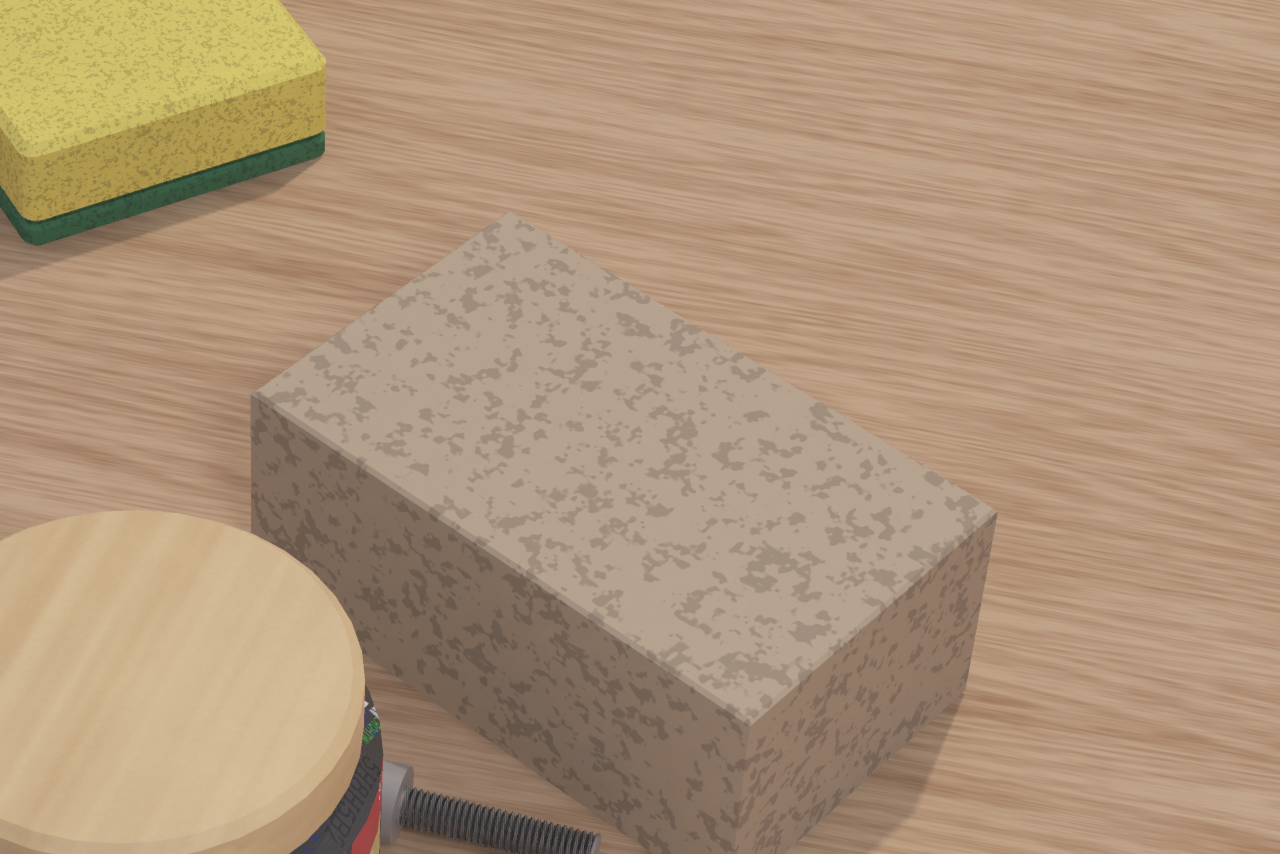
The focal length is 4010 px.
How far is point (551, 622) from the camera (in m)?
0.743
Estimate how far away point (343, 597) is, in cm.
78.6
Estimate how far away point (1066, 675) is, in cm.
80.2
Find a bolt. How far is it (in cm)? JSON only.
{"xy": [471, 820], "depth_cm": 75.1}
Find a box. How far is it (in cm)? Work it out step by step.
Location: (621, 545)
Edges: (300, 359), (913, 736)
Size in pixels = sqrt((913 - 300)^2 + (736 - 359)^2) = 720 px
True size: about 14.0 cm
Depth = focal length * true size / size in pixels = 4010 * 14.0 / 720 = 78.0 cm
